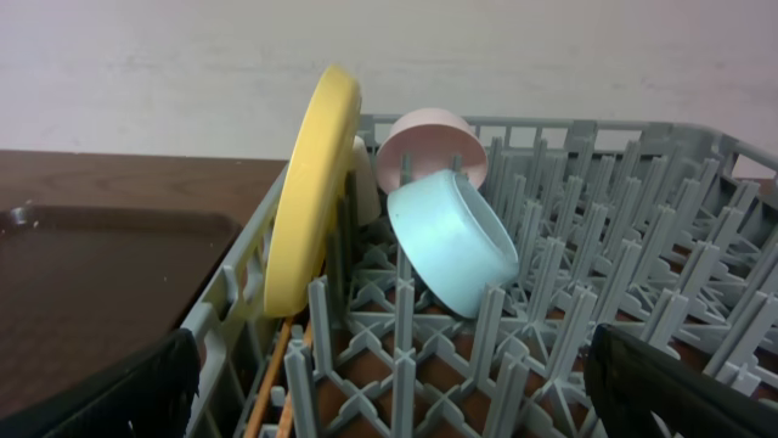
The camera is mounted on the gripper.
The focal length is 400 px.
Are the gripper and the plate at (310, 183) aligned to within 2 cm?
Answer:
no
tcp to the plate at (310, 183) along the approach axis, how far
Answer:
roughly 4.9 in
